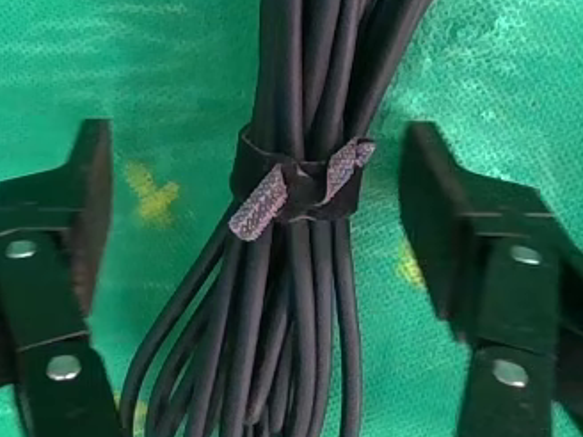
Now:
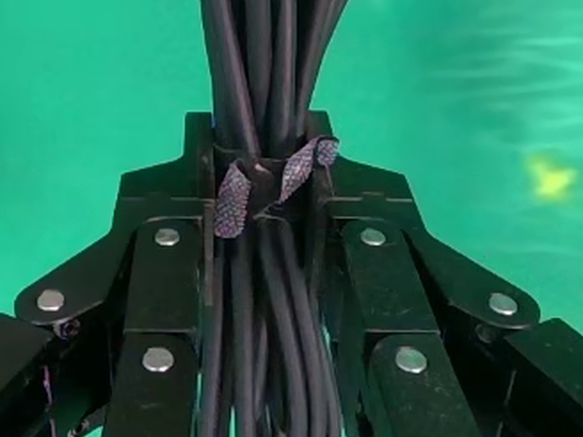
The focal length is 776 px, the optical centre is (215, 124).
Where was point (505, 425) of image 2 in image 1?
on the gripper
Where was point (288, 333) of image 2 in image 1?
moved
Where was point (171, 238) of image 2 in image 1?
on the gripper
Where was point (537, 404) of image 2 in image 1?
on the gripper
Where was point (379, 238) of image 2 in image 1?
on the gripper
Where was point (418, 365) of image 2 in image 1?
on the gripper
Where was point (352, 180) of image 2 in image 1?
on the gripper
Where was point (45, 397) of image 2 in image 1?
on the gripper
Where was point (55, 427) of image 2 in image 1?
on the gripper
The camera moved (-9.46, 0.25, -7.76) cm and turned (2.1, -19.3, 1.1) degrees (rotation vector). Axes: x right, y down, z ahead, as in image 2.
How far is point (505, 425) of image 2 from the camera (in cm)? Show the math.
Match in image 1: it moves with the camera, so can't triangulate
Estimated depth ≈ 10.3 cm
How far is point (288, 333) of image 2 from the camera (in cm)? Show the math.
Match in image 1: it moved, so can't triangulate
Estimated depth ≈ 14.1 cm
